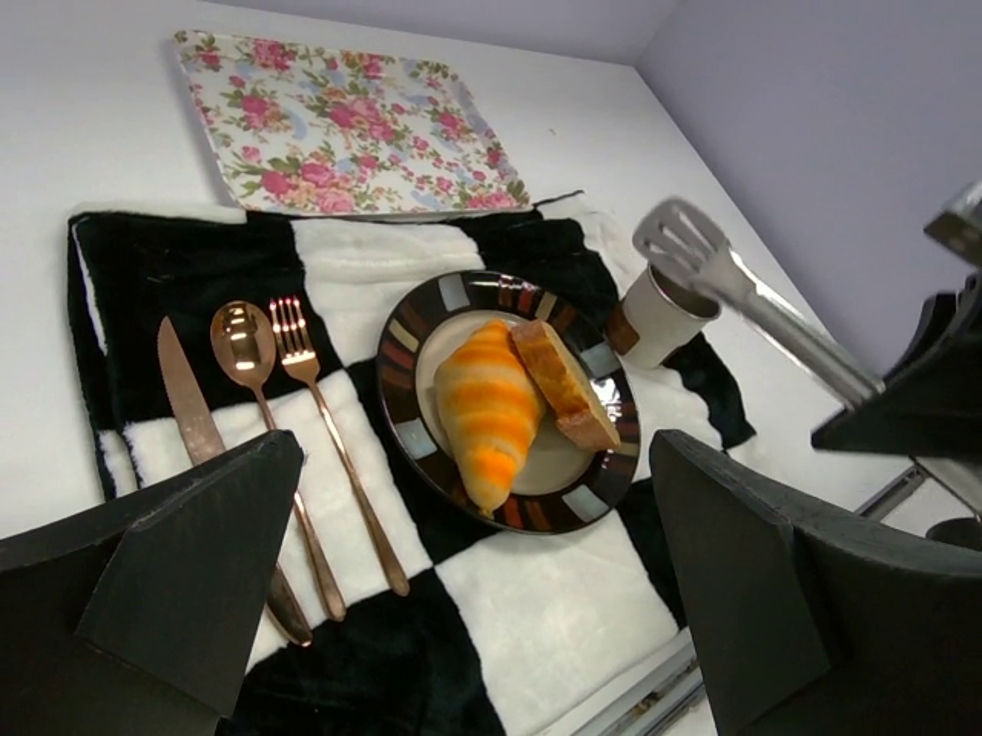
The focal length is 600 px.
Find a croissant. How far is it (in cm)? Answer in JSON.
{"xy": [488, 402], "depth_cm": 40.0}
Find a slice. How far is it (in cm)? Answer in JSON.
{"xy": [554, 368], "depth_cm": 41.0}
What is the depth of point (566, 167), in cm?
69.5
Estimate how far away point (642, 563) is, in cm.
44.7
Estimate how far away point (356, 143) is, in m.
0.552
